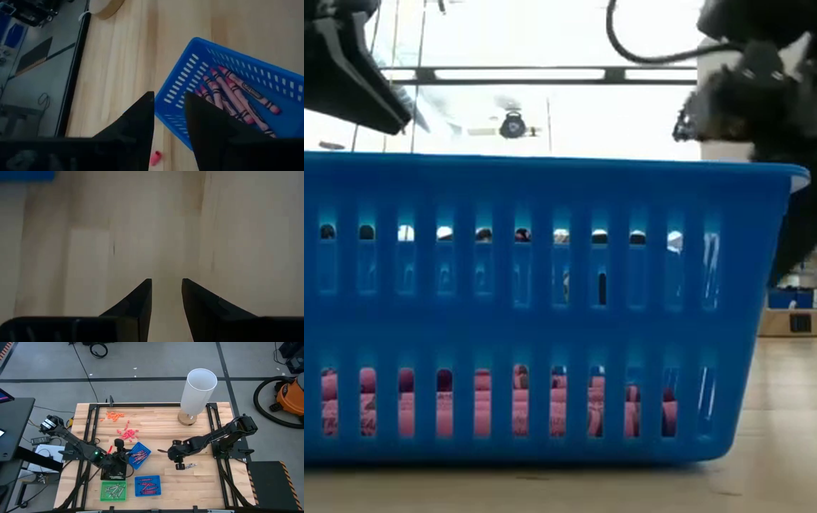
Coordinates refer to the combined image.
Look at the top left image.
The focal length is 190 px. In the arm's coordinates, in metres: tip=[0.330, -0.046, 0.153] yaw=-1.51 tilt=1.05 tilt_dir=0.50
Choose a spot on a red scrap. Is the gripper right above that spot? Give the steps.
Red scrap: at (155, 158)
Spot straight below the gripper: (244, 142)
Error right in the picture ≈ -0.125 m
Error up in the picture ≈ -0.009 m
Picture right, in the arm's axes = (cos(yaw), sin(yaw)) = (cos(-1.51), sin(-1.51)) = (0.061, -0.998)
Picture up, in the arm's axes = (-sin(yaw), cos(yaw)) = (0.998, 0.061)
Move = error right × picture right + error up × picture up = -0.125 × (0.061, -0.998) + (-0.009) × (0.998, 0.061) = (-0.017, 0.124) m
Target = tip + move = (0.330, -0.046) + (-0.017, 0.124) = (0.313, 0.078) m
Distance to move = √((-0.017)² + 0.124²) = 0.125 m
Lined up (within 0.02 m)? 0.125 ≥ 0.02, so no
